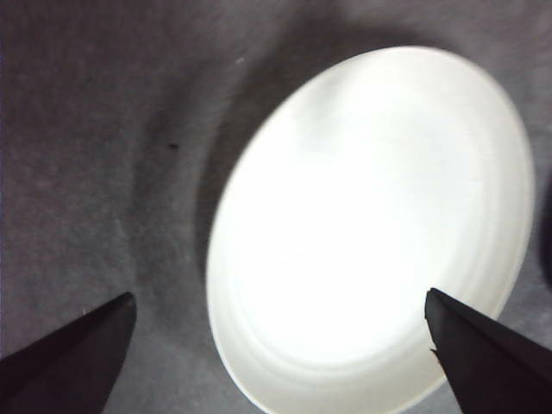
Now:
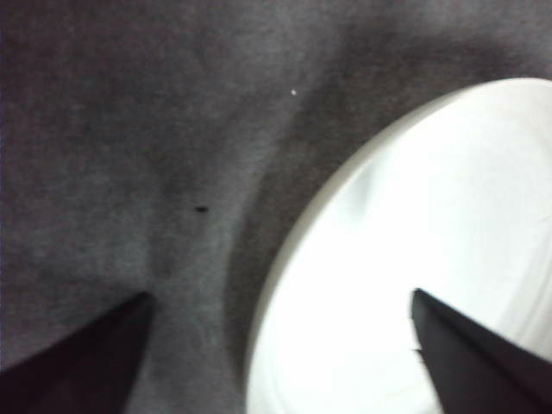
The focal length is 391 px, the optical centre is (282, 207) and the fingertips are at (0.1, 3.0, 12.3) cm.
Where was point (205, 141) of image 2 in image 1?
[174, 93]
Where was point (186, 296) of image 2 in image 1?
[163, 215]
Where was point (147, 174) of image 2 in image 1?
[130, 114]
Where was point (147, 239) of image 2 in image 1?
[132, 165]
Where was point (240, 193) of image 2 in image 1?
[203, 136]
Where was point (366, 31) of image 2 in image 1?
[294, 18]
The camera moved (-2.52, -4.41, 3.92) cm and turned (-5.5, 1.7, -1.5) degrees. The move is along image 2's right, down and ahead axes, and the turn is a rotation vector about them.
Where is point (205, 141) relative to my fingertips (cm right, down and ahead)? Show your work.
Match in image 1: (174, 93)
Lens distortion: small
With the camera's turn undone = (174, 93) rotated by (5.5, -1.7, 1.5) degrees = (161, 47)
Shift in y = 47 - 141 = -94 px
Pixels from centre = 47 - 207 = -160 px
Depth = (focal length * move down - pixels from centre * move ahead) / shift = (391 * (-4.41) - (-160) * 3.92) / (-94) = (-1724.31 - (-627.2)) / (-94) = -1097.11 / (-94) = 11.7 cm
Right of the camera = (x - centre x) * depth / focal length = (205 - 282) * 11.7 / 391 = -2.3 cm
Down from the camera = (y - centre y) * depth / focal length = (141 - 207) * 11.7 / 391 = -2.0 cm
From the fingertips = (right, down, depth) - fingertips = (-2.3, -2.0, 11.7) - (0.1, 3.0, 12.3) = (-2.4, -5.0, -0.6) cm
Would the fingertips close on that exact spot? no
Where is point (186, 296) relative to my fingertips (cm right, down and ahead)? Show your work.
Match in image 1: (163, 215)
Lens distortion: small
With the camera's turn undone = (163, 215) rotated by (5.5, -1.7, 1.5) degrees = (150, 174)
Shift in y = 174 - 296 = -122 px
Pixels from centre = 174 - 207 = -33 px
Depth = (focal length * move down - pixels from centre * move ahead) / shift = (391 * (-4.41) - (-33) * 3.92) / (-122) = (-1724.31 - (-129.36)) / (-122) = -1594.95 / (-122) = 13.1 cm
Right of the camera = (x - centre x) * depth / focal length = (186 - 282) * 13.1 / 391 = -3.2 cm
Down from the camera = (y - centre y) * depth / focal length = (296 - 207) * 13.1 / 391 = 3.0 cm
From the fingertips = (right, down, depth) - fingertips = (-3.2, 3.0, 13.1) - (0.1, 3.0, 12.3) = (-3.3, 0.0, 0.8) cm
Would the fingertips close on that exact spot? maybe
